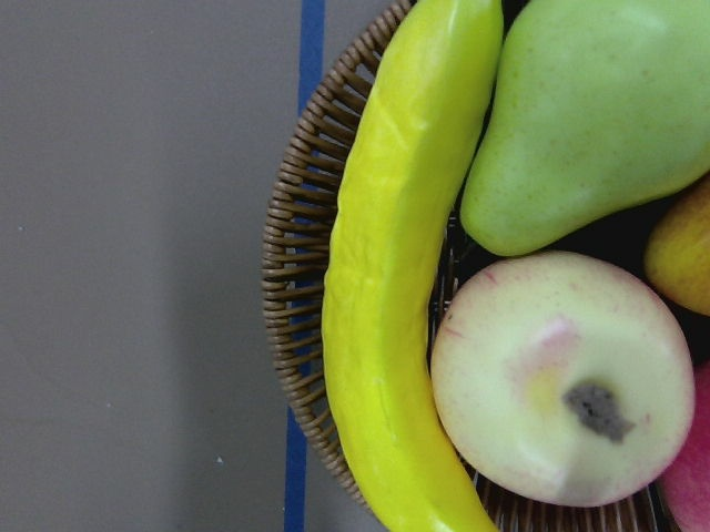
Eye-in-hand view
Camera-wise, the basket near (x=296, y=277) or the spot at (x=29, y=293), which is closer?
The basket near (x=296, y=277).
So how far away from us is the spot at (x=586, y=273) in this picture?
15.2 cm.
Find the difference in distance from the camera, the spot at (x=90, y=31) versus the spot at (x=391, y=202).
6.9 cm.
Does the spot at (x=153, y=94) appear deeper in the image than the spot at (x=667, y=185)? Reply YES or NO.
YES.
